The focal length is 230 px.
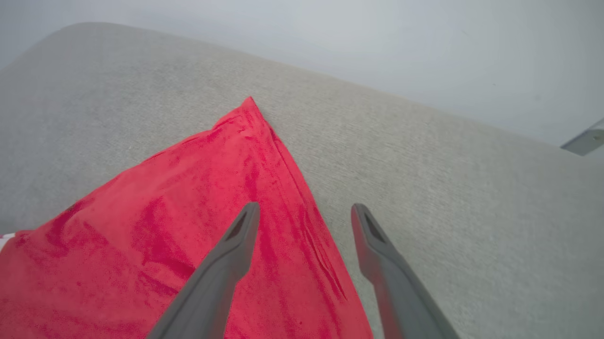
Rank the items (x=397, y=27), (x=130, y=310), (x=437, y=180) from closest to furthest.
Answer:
(x=130, y=310), (x=437, y=180), (x=397, y=27)

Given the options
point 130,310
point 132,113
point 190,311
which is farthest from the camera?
point 132,113

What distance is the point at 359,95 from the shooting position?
0.296m

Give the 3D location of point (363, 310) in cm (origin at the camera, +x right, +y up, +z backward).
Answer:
(4.7, -10.9, -17.7)

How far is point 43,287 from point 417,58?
53.2 centimetres

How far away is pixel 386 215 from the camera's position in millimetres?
211

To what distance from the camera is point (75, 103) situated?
298 millimetres

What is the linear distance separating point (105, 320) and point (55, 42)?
49.1cm

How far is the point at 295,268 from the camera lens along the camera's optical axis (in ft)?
0.627

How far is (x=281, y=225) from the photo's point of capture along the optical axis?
0.207 m

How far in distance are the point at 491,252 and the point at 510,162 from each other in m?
0.111

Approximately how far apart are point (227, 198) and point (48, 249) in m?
0.174

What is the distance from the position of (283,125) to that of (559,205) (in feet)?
0.962

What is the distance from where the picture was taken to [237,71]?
0.322 metres

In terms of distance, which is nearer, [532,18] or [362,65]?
[532,18]

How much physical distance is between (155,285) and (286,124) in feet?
0.641

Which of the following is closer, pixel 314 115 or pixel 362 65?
pixel 314 115

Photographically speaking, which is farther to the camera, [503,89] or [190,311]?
[503,89]

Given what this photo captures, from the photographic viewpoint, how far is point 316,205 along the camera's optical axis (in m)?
0.215

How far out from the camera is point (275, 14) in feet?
1.329

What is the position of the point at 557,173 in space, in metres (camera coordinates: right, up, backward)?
(0.275, -0.006, -0.238)

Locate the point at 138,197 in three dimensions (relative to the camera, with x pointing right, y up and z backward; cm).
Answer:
(-15.0, -2.8, -21.3)

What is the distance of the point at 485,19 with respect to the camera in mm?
291
